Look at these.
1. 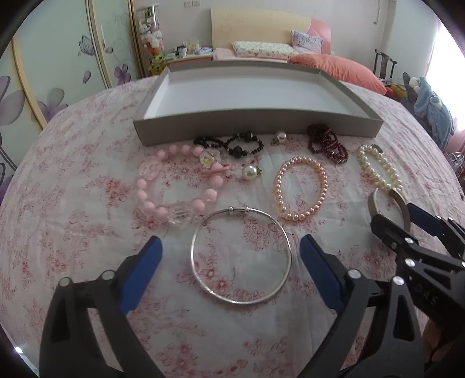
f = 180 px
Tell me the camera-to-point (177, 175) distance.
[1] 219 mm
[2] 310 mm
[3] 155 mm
3
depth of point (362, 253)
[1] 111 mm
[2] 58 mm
1
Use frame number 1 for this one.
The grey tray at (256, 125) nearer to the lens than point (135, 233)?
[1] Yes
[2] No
2
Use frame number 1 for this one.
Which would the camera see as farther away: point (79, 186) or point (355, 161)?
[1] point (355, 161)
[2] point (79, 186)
1
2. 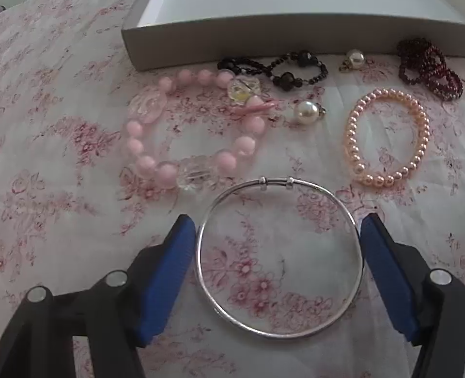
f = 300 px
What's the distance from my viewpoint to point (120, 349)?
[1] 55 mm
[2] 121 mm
1
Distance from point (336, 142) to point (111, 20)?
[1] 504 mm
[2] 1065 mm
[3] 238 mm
3
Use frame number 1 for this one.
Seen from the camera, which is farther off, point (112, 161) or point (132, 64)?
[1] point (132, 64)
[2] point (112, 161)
1
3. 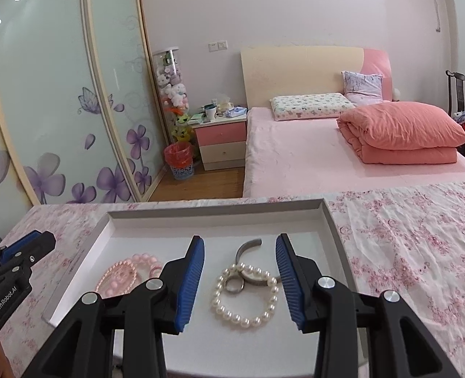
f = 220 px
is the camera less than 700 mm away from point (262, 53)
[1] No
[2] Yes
1
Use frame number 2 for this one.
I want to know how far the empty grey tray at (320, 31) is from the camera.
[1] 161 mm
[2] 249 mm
1
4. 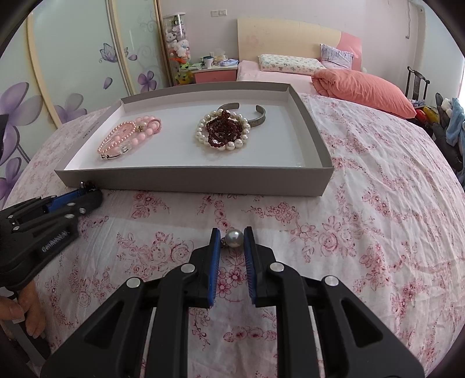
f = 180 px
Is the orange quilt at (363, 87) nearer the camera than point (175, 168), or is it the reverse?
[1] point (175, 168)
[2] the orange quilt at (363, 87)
1
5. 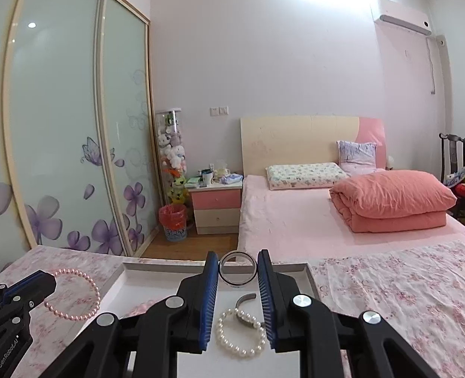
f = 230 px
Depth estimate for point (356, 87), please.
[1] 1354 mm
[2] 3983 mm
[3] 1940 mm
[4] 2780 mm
3
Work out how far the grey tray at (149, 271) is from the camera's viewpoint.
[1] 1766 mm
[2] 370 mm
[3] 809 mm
2
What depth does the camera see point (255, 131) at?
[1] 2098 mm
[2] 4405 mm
1
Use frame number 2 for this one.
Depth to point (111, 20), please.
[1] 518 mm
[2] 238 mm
2
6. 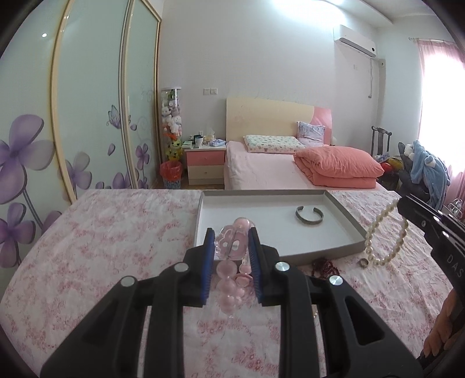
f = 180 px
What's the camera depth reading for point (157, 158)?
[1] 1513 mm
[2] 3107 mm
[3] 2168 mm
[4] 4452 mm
3
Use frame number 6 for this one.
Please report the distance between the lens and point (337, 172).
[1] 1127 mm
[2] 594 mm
1
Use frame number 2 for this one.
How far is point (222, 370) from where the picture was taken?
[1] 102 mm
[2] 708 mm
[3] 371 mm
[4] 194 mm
1
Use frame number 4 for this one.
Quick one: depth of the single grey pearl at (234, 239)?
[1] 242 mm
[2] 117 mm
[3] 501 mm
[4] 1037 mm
2
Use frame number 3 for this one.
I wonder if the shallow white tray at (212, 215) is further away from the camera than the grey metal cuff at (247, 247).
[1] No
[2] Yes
2
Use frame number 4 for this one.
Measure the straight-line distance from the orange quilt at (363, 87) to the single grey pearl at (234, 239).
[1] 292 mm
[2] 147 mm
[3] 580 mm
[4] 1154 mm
4
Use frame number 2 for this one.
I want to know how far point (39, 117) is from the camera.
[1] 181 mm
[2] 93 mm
1
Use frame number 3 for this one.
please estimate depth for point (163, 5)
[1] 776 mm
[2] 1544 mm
2
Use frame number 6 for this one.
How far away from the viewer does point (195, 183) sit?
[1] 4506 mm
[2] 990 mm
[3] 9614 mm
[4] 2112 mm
4
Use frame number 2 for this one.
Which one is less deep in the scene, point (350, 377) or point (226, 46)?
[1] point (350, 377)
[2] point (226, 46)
1
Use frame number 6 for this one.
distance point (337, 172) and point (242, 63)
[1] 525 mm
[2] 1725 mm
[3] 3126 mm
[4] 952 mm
2
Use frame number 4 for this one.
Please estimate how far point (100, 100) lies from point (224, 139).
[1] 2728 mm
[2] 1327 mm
2
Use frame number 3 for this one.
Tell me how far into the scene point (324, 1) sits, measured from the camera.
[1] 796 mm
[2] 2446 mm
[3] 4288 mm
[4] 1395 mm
4
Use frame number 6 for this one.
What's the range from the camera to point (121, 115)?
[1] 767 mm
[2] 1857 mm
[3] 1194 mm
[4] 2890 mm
3
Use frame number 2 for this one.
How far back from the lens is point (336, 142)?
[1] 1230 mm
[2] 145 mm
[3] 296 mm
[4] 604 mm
2
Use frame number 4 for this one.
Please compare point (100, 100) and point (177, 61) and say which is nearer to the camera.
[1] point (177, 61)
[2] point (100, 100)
2
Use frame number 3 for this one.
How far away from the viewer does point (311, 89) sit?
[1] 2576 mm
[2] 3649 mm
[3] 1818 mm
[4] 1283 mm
3
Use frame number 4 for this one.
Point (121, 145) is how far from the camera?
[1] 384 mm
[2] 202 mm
2
